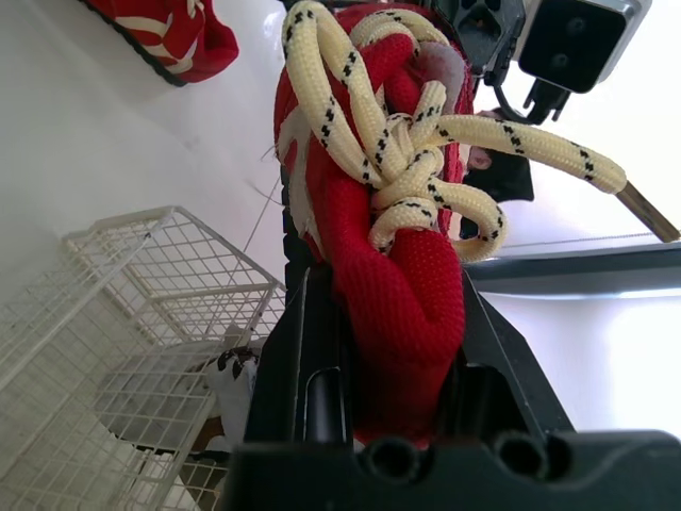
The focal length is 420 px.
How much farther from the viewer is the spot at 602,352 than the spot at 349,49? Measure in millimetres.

830 mm farther.

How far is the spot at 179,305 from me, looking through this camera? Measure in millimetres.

322 mm from the camera.

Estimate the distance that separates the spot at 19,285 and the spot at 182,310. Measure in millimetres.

Estimated: 106 mm.

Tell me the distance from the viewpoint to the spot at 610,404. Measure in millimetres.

It's about 837 mm away.

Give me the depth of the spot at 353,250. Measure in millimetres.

Maybe 64 mm.

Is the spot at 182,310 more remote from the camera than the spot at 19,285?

Yep.

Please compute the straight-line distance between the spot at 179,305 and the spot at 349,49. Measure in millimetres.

Approximately 295 mm.

